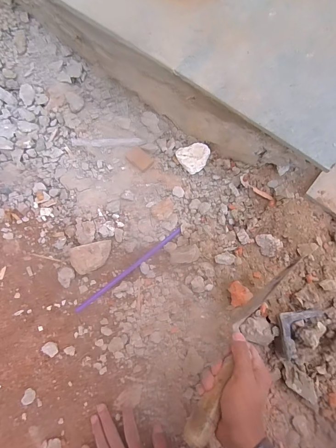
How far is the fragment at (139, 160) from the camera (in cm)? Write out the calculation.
Edges: (129, 149), (150, 167)
Physical span ~ 5.8 cm
Span in pixels = sqrt((150 - 129)**2 + (167 - 149)**2) = 28 px
Focal length ~ 300 px
Depth = focal length * physical span / span in pixels = 300 * 5.8 / 28 = 62.1 cm
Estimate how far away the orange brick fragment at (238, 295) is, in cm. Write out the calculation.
Edges: (230, 284), (248, 301)
Physical span ~ 4.5 cm
Span in pixels = sqrt((248 - 230)**2 + (301 - 284)**2) = 25 px
Depth = focal length * physical span / span in pixels = 300 * 4.5 / 25 = 54.0 cm
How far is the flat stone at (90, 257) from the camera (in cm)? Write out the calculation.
Edges: (69, 259), (110, 250)
Physical span ~ 8.3 cm
Span in pixels = sqrt((110 - 69)**2 + (259 - 250)**2) = 42 px
Depth = focal length * physical span / span in pixels = 300 * 8.3 / 42 = 59.3 cm
